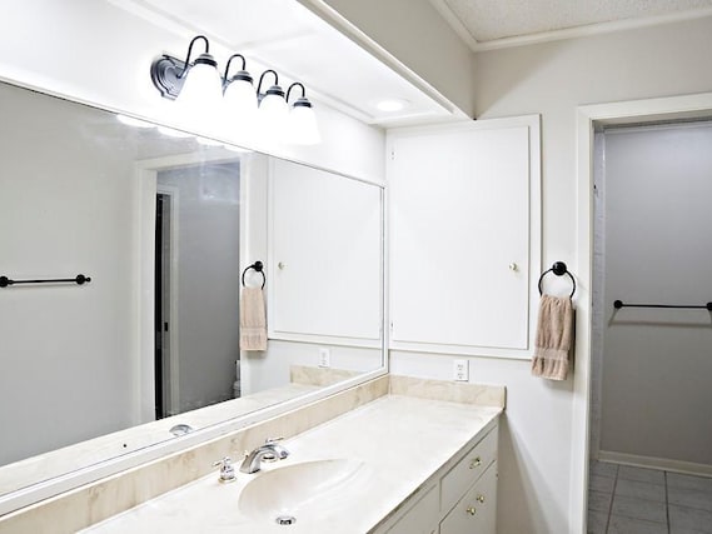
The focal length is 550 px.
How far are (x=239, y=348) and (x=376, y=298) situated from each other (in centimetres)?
96

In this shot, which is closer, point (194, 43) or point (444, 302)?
point (194, 43)

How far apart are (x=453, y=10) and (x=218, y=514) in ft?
6.51

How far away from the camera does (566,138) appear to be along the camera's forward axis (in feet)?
7.88

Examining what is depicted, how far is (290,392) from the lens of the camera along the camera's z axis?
6.86 feet

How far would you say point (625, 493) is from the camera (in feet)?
11.6

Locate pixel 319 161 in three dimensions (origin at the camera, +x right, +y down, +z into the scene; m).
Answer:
(-0.15, -0.43, 2.25)

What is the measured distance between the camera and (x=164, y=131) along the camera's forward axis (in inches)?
59.2

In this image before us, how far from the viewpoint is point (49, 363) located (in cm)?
126

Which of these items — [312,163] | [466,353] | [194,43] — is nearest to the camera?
[194,43]

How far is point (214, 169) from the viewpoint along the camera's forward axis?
1733mm

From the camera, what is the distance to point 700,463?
379cm

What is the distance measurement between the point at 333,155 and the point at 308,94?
1.04 ft

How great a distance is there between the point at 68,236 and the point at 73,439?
0.47m

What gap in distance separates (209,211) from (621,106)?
1720 millimetres

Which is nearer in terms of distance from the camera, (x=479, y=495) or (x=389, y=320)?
(x=479, y=495)

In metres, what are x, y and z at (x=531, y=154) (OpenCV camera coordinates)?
(0.78, -0.50, 2.46)

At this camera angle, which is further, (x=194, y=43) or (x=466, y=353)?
(x=466, y=353)

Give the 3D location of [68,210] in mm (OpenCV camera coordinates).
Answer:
(-661, -129, 1277)

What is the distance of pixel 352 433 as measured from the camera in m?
2.11

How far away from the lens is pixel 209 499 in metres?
1.46

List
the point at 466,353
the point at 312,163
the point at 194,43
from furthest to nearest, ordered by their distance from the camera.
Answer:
the point at 466,353 → the point at 312,163 → the point at 194,43

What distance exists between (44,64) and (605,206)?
3.78 m
